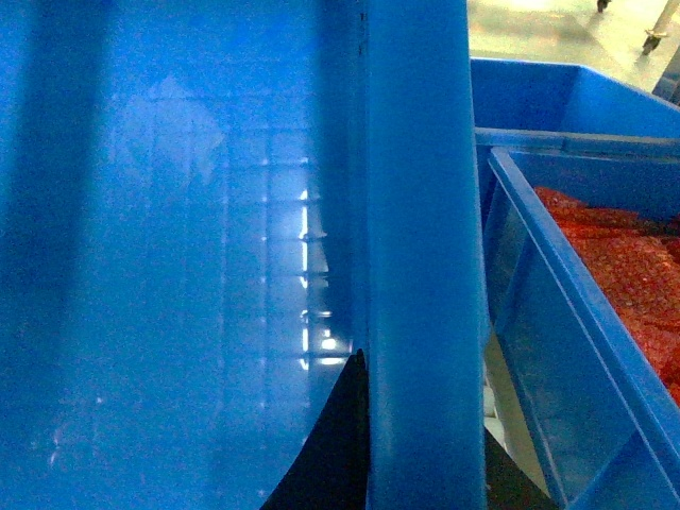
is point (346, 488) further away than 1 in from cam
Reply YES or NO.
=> YES
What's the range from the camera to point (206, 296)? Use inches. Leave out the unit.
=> 8.6
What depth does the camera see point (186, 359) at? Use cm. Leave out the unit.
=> 21.5
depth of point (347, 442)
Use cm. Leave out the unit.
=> 6.6
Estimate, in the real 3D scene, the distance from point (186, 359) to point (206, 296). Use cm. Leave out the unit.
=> 3.3
